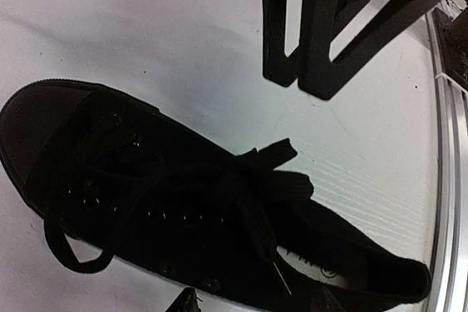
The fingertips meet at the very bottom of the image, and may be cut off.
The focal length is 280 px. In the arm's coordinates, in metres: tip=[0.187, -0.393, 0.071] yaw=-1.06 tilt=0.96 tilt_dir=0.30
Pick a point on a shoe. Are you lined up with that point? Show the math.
Shoe: at (119, 178)
Where the gripper would land if lowered vertically: (244, 296)
Offset right in the picture: about -0.060 m
Offset up in the picture: about 0.048 m
Picture right, in the arm's axes = (cos(yaw), sin(yaw)) = (cos(-1.06), sin(-1.06)) = (0.489, -0.872)
Picture up, in the arm's axes = (-sin(yaw), cos(yaw)) = (0.872, 0.489)
Move = offset right * picture right + offset up * picture up = -0.060 * (0.489, -0.872) + 0.048 * (0.872, 0.489) = (0.013, 0.076) m
Target = tip + move = (0.187, -0.393) + (0.013, 0.076) = (0.200, -0.317) m
Distance to move = sqrt(0.013^2 + 0.076^2) = 0.077 m
Lined up (within 0.02 m)? 0.077 >= 0.02, so no
